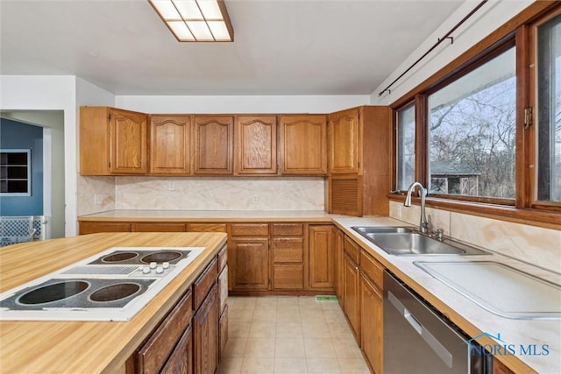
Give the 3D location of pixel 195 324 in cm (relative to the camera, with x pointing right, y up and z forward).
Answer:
(-40, -65, 123)

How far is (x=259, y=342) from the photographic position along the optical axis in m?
2.08

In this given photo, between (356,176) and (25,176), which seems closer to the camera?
(356,176)

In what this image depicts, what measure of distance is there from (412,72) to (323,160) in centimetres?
129

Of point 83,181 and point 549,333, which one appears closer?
point 549,333

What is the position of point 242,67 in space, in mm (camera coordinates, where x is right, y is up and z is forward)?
(-385, 1213, 2629)

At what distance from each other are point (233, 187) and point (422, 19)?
2.65m

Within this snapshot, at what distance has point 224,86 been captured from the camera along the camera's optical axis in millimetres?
3154

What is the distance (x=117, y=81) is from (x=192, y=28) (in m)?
1.77

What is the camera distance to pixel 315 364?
1.83 meters

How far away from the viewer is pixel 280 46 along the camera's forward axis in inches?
88.2

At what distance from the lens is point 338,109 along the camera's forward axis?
11.5 feet

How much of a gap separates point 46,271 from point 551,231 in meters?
2.19

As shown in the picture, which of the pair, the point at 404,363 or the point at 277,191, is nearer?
the point at 404,363

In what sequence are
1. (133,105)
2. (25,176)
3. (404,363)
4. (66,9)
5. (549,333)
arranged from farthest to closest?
(25,176) > (133,105) > (66,9) > (404,363) > (549,333)

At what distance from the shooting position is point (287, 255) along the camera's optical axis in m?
2.89

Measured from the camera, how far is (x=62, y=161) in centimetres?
372

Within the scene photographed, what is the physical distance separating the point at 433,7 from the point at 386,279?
1.79 metres

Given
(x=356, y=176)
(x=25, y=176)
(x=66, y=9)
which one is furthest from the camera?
(x=25, y=176)

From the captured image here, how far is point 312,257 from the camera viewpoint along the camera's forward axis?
113 inches

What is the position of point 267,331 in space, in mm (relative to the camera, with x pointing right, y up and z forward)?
(-109, -1246, 2242)

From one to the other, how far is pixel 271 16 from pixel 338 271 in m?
2.27

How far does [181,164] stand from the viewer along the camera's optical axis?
3229mm
